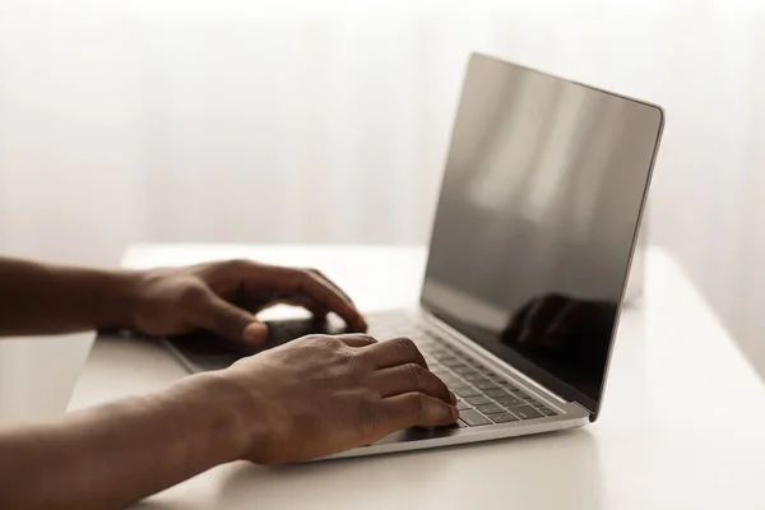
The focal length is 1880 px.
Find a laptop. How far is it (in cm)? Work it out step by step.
Location: (518, 256)
Endpoints: (415, 448), (606, 92)
Apparent span = sqrt((606 - 415)^2 + (448 - 92)^2) = 404 px
True span: about 28.2 cm
Depth = focal length * true span / apparent span = 1880 * 28.2 / 404 = 131.2 cm
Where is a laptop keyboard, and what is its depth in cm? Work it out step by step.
Location: (466, 378)
Endpoints: (372, 316), (537, 418)
Apparent span = sqrt((537 - 372)^2 + (418 - 316)^2) = 194 px
True span: about 13.1 cm
Depth = focal length * true span / apparent span = 1880 * 13.1 / 194 = 126.9 cm
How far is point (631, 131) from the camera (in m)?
1.228
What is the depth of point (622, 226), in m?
1.221
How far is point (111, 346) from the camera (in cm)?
137.4
